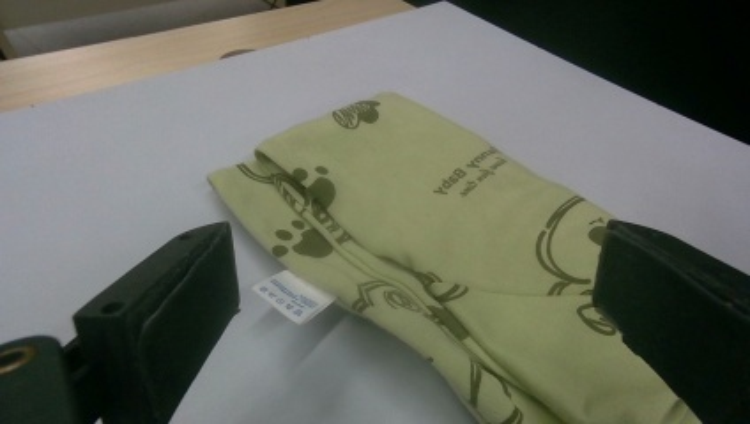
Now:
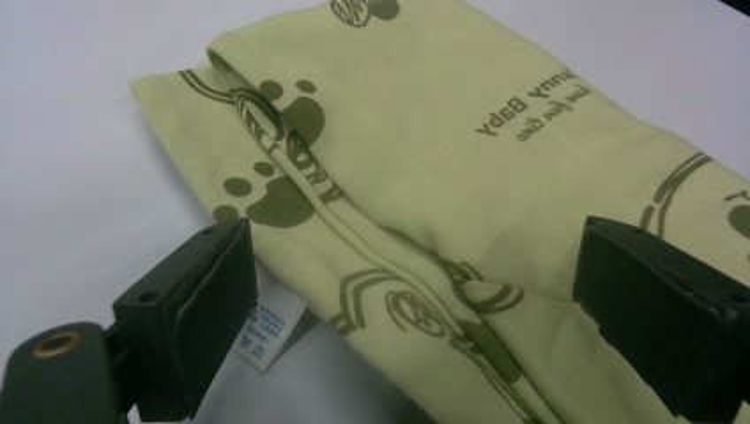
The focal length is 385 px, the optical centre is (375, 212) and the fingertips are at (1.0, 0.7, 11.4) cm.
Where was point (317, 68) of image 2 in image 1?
[328, 157]
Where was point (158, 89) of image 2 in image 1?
[226, 177]
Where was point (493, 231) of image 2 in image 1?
[447, 252]
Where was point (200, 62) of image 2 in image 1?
[249, 158]
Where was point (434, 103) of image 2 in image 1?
[405, 175]
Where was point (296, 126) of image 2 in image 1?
[317, 196]
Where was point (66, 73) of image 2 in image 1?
[161, 169]
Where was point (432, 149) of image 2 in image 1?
[406, 205]
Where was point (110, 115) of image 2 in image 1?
[192, 195]
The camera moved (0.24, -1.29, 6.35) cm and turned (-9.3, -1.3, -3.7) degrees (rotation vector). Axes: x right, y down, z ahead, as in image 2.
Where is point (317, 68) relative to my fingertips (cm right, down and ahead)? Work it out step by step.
In image 1: (328, 157)
Lens distortion: small
Corrected for the turn = (328, 157) rotated by (9.3, 1.3, 3.7) degrees = (341, 89)
Parallax in x = 341 − 317 = 24 px
Pixels from centre = 341 − 375 = -34 px
Depth = (focal length × move right − pixels from centre × move ahead) / parallax = (385 × 0.24 − (-34) × 6.35) / 24 = (92.4 − (-215.9)) / 24 = 308.3 / 24 = 12.8 cm
Right of the camera = (x − centre x) × depth / focal length = (317 − 375) × 12.8 / 385 = -1.9 cm
Down from the camera = (y − centre y) × depth / focal length = (68 − 212) × 12.8 / 385 = -4.8 cm
From the fingertips = (right, down, depth) − fingertips = (-1.9, -4.8, 12.8) − (1.0, 0.7, 11.4) = (-2.9, -5.5, 1.4) cm
Would closing now pinch that exact spot? no
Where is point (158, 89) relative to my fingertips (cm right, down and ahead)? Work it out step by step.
In image 1: (226, 177)
Lens distortion: small
Corrected for the turn = (226, 177) rotated by (9.3, 1.3, 3.7) degrees = (236, 103)
Parallax in x = 236 − 158 = 78 px
Pixels from centre = 236 − 375 = -139 px
Depth = (focal length × move right − pixels from centre × move ahead) / parallax = (385 × 0.24 − (-139) × 6.35) / 78 = (92.4 − (-882.65)) / 78 = 975.05 / 78 = 12.5 cm
Right of the camera = (x − centre x) × depth / focal length = (158 − 375) × 12.5 / 385 = -7.0 cm
Down from the camera = (y − centre y) × depth / focal length = (89 − 212) × 12.5 / 385 = -4.0 cm
From the fingertips = (right, down, depth) − fingertips = (-7.0, -4.0, 12.5) − (1.0, 0.7, 11.4) = (-8.0, -4.7, 1.1) cm
Would closing now pinch that exact spot? no
